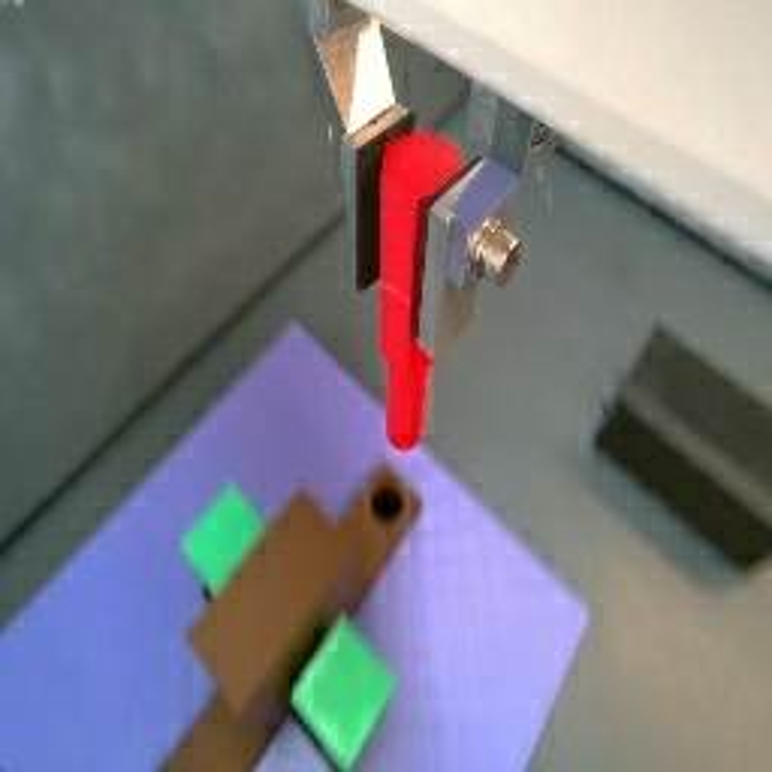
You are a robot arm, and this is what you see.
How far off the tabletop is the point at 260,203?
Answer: Measured up from the tabletop, the point at 260,203 is at 4.1 cm.
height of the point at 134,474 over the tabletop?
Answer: The point at 134,474 is 0.0 cm above the tabletop.
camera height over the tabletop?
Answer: The lens's height over the tabletop is 31.2 cm.
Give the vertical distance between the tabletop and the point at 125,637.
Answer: Relative to the tabletop, the height of the point at 125,637 is 5.4 cm.
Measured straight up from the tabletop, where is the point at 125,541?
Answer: Relative to the tabletop, the height of the point at 125,541 is 5.4 cm.
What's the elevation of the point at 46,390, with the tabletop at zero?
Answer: Relative to the tabletop, the height of the point at 46,390 is 4.0 cm.
